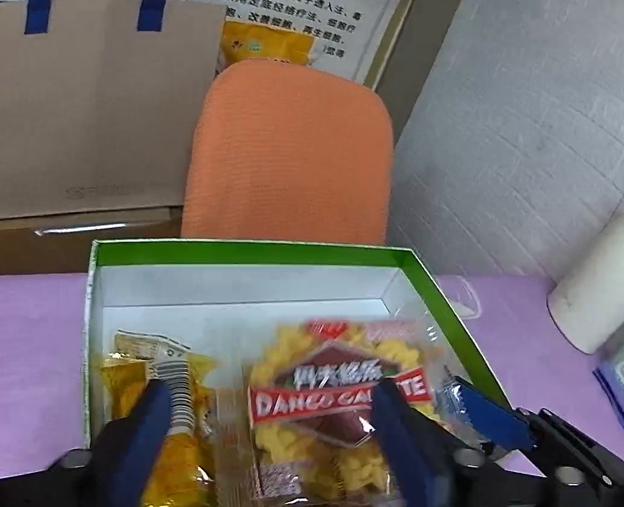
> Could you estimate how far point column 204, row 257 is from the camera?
26.7 centimetres.
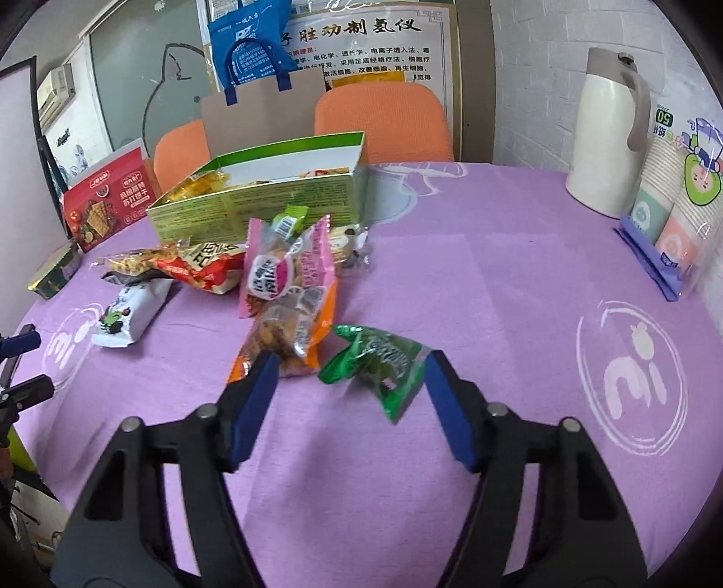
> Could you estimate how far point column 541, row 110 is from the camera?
49.1 centimetres.
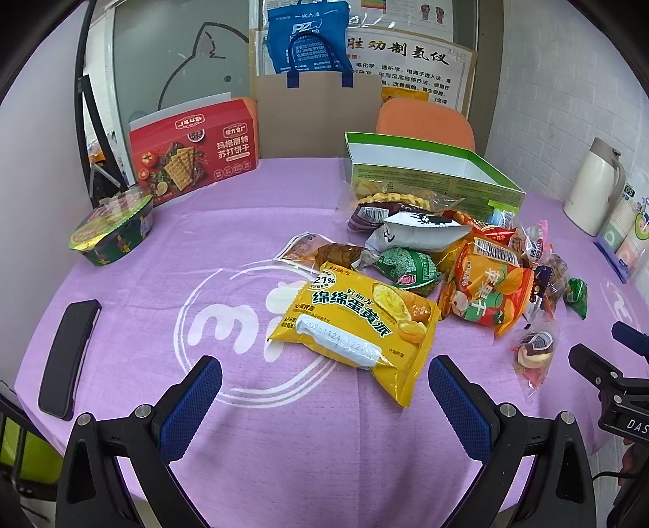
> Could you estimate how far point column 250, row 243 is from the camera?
27.4 centimetres.
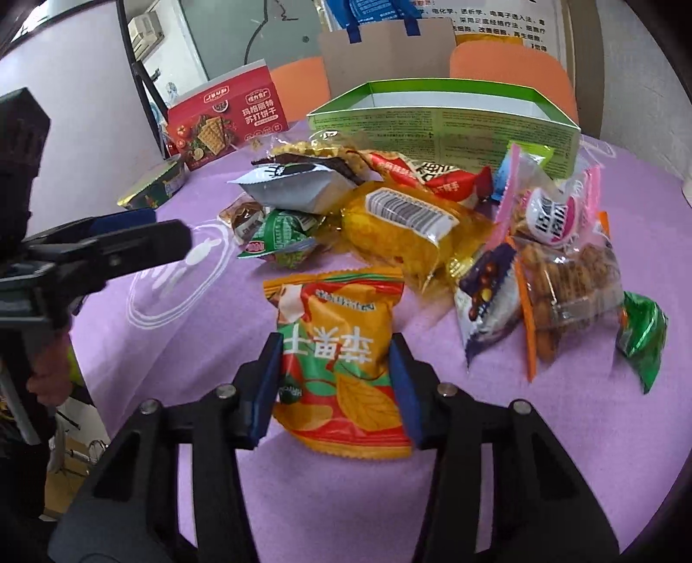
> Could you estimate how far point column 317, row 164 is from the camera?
15.3 centimetres.
